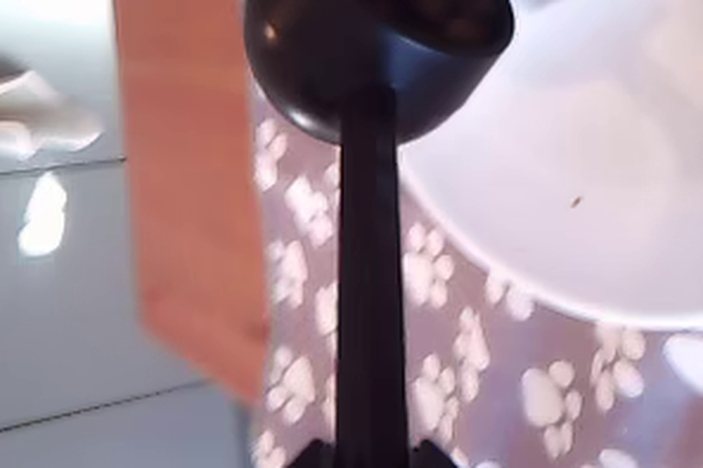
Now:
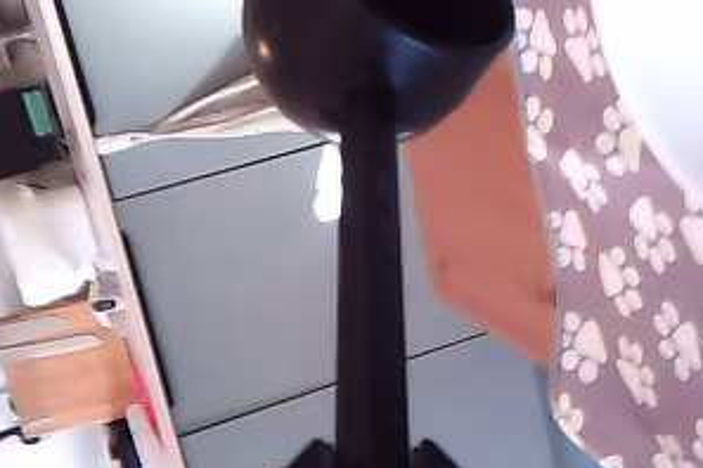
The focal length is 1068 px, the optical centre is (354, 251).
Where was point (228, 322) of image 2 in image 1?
out of view
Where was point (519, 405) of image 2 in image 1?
[213, 448]
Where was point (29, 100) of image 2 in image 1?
out of view
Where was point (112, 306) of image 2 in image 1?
out of view
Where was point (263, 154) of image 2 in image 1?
out of view
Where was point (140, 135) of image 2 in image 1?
out of view
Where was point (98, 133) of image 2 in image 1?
out of view
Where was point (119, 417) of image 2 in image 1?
out of view
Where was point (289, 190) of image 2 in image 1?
out of view
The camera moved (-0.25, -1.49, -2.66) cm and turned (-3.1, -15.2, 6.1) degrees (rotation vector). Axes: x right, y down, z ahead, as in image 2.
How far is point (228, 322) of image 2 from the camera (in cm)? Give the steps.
In image 1: out of view, so can't triangulate
Depth by eye ≈ 197.5 cm
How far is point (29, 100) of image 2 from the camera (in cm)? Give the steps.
In image 1: out of view, so can't triangulate
Depth by eye ≈ 224.8 cm
